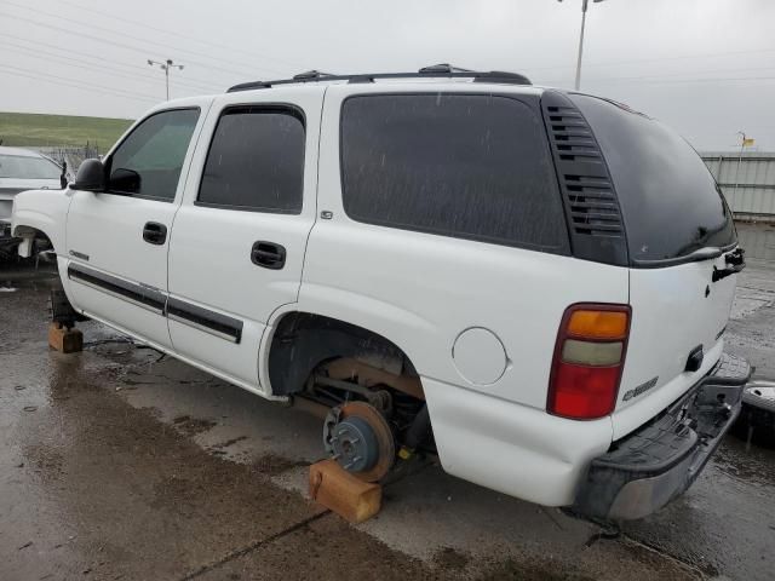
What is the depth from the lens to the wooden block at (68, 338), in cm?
502.7
